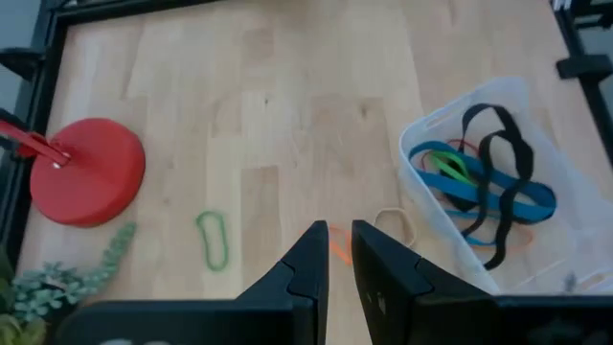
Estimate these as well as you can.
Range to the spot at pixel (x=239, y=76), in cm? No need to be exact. 44 cm.
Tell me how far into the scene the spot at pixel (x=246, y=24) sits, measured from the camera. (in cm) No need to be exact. 47 cm.
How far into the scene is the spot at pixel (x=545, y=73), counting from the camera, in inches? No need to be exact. 15 in.
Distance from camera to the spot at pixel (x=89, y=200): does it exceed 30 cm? Yes.
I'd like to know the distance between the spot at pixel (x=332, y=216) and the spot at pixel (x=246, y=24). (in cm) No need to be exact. 32 cm.
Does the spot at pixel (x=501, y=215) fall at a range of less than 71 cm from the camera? Yes.
